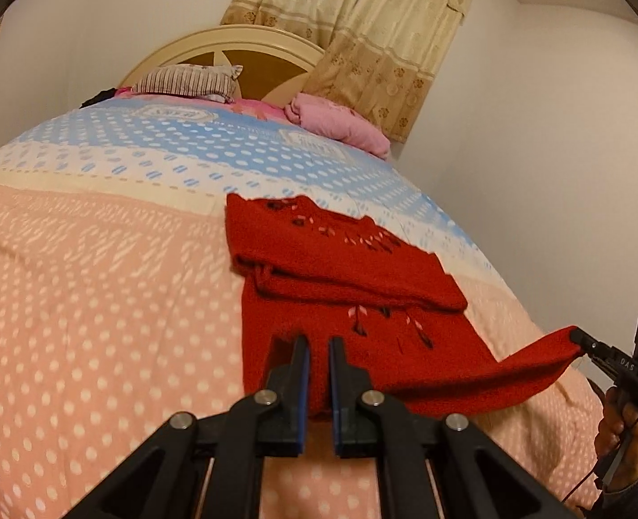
Q1. Tell me how far into the scene the spot at pixel (279, 377) sits, measured from the camera. Answer in mm. No need to be exact.
A1. 86

Q2. Based on this photo, what's the distance between the spot at pixel (229, 175) and the spot at pixel (118, 254), in mm? No need to be exact.
A2. 292

Q3. What's the distance from my viewpoint to the spot at pixel (118, 254), in mm? No need to be exact.
A3. 245

Q4. How far do you reckon the spot at pixel (155, 307) is from the spot at pixel (395, 262), in mm? No need to be exact.
A4. 364

